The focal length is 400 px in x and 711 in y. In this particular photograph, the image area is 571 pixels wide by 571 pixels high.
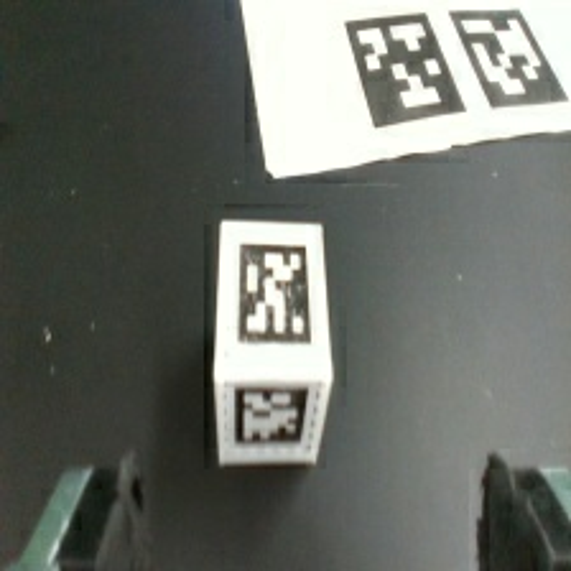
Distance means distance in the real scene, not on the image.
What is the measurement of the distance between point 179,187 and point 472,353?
0.387ft

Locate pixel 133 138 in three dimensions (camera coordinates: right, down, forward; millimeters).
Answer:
(-66, -34, 171)

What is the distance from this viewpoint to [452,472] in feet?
0.426

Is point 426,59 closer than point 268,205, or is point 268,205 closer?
point 268,205

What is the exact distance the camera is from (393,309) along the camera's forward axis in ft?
0.495

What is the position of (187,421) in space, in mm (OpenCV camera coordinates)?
(-33, 25, 128)

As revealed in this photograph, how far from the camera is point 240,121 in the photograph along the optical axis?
18.0cm

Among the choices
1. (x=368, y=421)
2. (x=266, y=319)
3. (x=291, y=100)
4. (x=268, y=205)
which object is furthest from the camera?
(x=291, y=100)

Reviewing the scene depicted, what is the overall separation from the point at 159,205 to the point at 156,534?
7.3 cm

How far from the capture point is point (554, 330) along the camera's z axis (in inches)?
6.07

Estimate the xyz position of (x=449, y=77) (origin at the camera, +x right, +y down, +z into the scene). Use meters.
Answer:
(0.081, -0.058, 0.204)

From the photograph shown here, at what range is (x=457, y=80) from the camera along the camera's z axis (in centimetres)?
20.4

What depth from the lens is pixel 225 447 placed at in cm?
11.9

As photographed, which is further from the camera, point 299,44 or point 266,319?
point 299,44

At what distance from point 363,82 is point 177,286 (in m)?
0.108

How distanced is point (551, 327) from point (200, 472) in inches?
5.25

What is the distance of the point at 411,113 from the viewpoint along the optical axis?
0.191m

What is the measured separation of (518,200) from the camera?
178 mm

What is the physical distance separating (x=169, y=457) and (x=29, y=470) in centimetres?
4.0

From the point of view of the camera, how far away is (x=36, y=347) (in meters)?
0.133

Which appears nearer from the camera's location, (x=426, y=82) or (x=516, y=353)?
(x=516, y=353)

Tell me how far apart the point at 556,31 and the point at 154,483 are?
0.249 m

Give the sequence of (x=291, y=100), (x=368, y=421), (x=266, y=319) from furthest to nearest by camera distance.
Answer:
(x=291, y=100) → (x=368, y=421) → (x=266, y=319)
